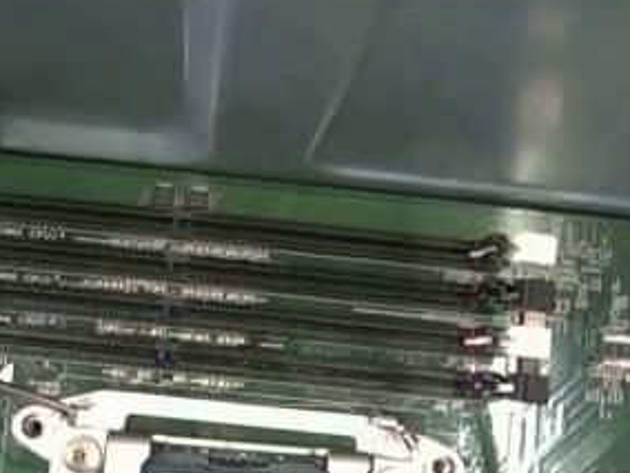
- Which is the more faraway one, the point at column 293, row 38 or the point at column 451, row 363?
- The point at column 451, row 363
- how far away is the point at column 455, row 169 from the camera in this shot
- 20 centimeters
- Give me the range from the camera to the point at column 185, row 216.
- 20 centimeters
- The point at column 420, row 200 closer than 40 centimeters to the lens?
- Yes
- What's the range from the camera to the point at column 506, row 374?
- 20 centimeters
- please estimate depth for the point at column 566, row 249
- 22 centimeters
